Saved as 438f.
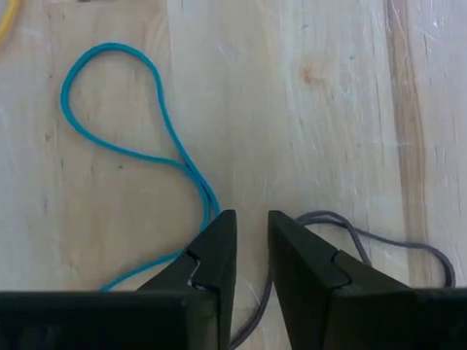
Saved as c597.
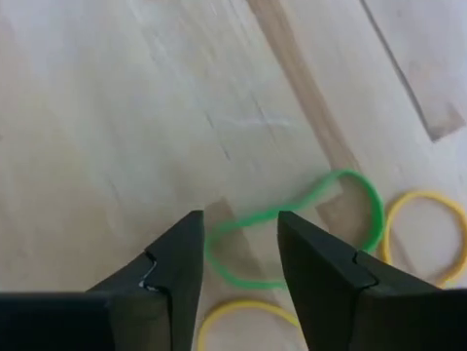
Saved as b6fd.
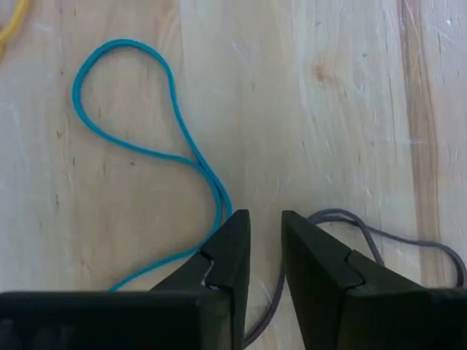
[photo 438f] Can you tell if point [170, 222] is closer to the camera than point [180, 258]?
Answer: No.
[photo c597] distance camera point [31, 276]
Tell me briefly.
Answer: Point [31, 276] lies at roughly 0.113 m from the camera.
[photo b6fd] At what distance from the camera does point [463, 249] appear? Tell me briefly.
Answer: The distance from the camera to point [463, 249] is 0.125 m.
